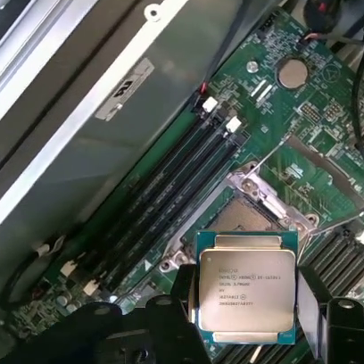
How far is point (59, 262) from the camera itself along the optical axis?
10.50 inches

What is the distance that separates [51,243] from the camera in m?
0.240

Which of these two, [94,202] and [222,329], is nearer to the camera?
[222,329]

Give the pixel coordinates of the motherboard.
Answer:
[352, 147]

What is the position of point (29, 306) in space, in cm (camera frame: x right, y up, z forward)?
(-11.2, -9.2, 27.4)

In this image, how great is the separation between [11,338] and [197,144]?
0.582 ft

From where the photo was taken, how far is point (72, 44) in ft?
0.322

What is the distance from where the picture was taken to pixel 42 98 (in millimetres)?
101

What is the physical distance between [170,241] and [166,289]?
0.035m

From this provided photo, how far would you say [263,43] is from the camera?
23.8 cm

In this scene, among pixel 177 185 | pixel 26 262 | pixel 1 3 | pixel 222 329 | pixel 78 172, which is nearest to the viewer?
pixel 222 329

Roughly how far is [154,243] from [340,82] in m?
0.172

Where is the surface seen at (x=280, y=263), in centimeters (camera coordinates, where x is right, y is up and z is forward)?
(3.9, -3.2, 13.6)

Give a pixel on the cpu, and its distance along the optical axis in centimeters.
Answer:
[247,290], 13.7 centimeters

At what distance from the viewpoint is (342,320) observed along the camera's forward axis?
89 millimetres

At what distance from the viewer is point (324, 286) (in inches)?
4.65

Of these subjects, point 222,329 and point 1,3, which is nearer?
point 222,329

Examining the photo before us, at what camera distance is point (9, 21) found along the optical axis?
278 mm
